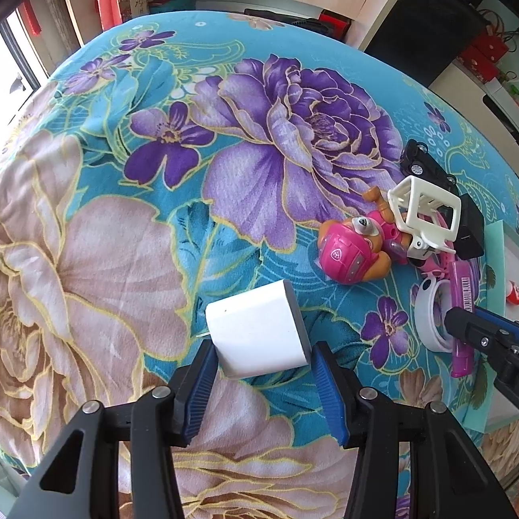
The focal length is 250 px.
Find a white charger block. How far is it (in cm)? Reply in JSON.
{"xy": [256, 328], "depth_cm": 10.9}
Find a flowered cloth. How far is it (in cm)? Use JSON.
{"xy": [174, 172], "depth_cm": 14.3}
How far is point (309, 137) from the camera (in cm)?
16.3
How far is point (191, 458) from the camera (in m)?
0.121
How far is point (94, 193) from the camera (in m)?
0.128
